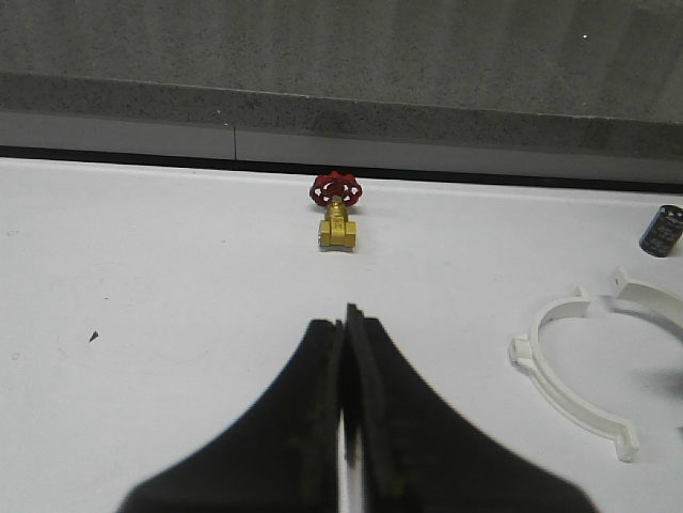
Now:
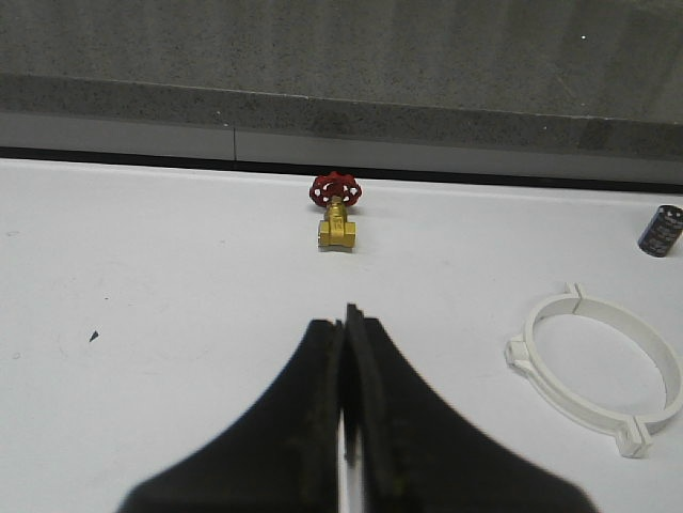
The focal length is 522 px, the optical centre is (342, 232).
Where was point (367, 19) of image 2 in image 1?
[368, 18]
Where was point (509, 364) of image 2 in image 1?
[512, 362]
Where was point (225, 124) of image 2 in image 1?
[226, 123]
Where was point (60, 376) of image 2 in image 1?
[60, 377]
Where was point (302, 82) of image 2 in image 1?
[303, 81]
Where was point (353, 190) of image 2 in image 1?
[354, 190]
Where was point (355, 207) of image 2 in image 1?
[356, 207]
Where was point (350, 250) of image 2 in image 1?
[351, 250]
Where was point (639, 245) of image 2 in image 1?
[640, 245]
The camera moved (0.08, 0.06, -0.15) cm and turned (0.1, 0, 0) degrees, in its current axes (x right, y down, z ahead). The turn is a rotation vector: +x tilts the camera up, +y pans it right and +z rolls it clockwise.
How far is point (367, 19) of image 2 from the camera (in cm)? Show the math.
Same point in image 1: (368, 18)
Lens distortion: small
With the camera's turn undone = (368, 18) rotated by (-0.1, 0, 0) degrees = (368, 19)
Shift in x = 368 - 367 = 1 px, too small to triangulate
Depth ≈ 71.1 cm
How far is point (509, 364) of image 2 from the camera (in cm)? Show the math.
Same point in image 1: (512, 362)
Lens distortion: small
With the camera's turn undone = (512, 362) rotated by (-0.1, 0, 0) degrees = (512, 363)
Shift in x = 512 - 509 = 3 px, too small to triangulate
Depth ≈ 41.5 cm
